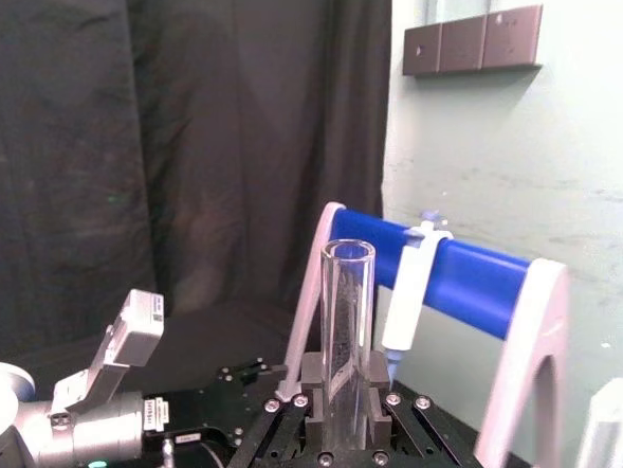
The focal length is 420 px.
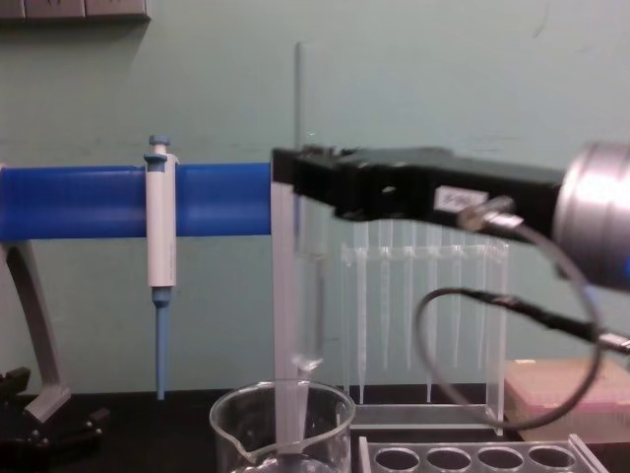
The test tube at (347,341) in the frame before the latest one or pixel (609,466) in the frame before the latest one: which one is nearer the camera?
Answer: the test tube at (347,341) in the frame before the latest one
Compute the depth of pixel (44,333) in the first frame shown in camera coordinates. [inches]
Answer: roughly 26.9 inches
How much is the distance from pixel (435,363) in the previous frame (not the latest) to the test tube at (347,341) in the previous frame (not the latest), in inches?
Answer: roughly 35.4 inches
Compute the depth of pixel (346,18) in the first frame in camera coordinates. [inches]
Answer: roughly 31.3 inches
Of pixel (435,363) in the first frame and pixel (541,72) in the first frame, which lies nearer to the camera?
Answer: pixel (541,72) in the first frame
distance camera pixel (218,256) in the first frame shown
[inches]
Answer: roughly 33.4 inches
